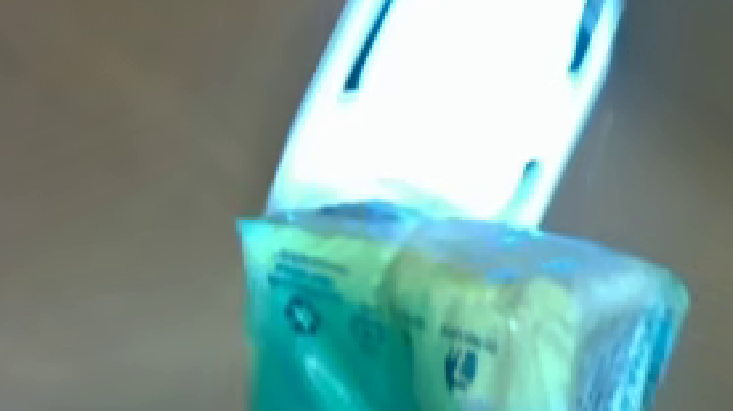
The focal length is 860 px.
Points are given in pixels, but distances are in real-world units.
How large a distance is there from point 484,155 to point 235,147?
109 mm

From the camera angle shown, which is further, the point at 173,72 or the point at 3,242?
the point at 173,72

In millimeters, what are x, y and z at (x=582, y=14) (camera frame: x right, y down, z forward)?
(74, -65, 286)

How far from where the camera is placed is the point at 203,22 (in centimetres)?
36.4

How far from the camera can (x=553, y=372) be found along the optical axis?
84 mm

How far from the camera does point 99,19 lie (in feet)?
1.18

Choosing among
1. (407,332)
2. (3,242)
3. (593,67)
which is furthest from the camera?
(3,242)

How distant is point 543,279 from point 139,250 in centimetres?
26.1

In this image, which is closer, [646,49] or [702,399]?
[702,399]

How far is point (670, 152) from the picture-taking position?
1.212 feet

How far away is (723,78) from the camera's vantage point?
37.0 centimetres

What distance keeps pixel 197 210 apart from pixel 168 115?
4.0 cm

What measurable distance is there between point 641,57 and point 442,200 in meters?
0.15

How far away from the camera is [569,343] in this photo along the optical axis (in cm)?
8.6

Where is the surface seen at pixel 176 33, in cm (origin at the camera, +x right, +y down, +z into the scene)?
(-7.2, -6.8, 36.1)

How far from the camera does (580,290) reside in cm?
8.8

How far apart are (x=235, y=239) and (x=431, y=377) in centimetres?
25.3

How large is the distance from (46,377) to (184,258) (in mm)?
60

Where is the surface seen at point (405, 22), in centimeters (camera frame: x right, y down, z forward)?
(1.4, -6.0, 28.7)

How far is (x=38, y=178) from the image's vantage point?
0.33 metres

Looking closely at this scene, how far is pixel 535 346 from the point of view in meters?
0.08

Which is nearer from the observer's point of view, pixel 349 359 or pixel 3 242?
pixel 349 359

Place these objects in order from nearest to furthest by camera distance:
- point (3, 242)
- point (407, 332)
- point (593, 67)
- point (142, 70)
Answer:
1. point (407, 332)
2. point (593, 67)
3. point (3, 242)
4. point (142, 70)
